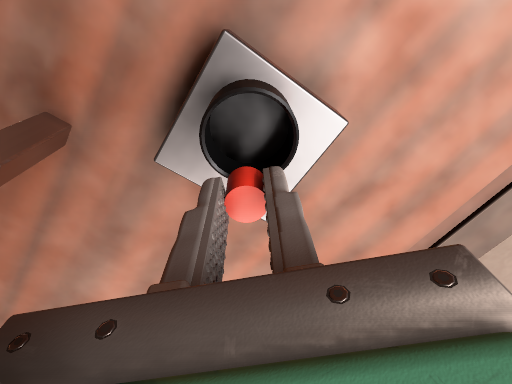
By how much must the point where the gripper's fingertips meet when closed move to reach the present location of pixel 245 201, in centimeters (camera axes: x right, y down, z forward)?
(0.0, 0.7, -1.2)

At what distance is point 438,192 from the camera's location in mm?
246

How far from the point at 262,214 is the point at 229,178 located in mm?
27

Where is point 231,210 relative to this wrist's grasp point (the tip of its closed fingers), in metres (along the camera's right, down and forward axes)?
(-0.007, 0.012, -0.010)

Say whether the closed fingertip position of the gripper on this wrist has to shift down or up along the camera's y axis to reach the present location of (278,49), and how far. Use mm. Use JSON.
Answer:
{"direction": "up", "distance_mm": 93}

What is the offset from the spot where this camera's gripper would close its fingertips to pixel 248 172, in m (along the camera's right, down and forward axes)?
(0.002, -0.008, -0.004)

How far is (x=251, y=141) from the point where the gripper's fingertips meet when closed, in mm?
43

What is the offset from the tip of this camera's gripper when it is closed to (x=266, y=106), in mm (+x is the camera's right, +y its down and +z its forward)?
(12, -50, 19)

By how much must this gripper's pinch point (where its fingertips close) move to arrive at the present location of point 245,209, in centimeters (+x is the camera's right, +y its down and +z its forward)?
(0.0, 1.1, -1.0)

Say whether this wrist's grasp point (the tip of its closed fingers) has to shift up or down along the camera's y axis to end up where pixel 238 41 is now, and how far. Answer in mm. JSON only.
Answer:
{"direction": "up", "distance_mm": 82}

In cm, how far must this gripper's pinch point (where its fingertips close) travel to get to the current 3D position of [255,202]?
1.5

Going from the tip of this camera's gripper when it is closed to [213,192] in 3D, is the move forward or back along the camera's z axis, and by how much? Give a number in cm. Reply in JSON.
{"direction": "back", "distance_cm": 1.8}

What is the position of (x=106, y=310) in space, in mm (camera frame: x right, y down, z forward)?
(-35, 28, 66)

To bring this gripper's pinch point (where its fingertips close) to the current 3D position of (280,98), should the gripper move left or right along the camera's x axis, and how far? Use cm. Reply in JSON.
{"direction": "right", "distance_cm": 1.8}

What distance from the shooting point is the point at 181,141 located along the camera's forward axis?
0.605ft

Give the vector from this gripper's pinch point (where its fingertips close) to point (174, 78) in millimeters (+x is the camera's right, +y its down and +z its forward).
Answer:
(-51, -77, 42)

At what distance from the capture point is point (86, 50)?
18.5 centimetres

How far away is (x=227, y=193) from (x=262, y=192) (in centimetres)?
1.7

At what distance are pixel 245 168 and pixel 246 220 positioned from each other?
28 mm

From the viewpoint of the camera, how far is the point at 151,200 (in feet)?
0.80
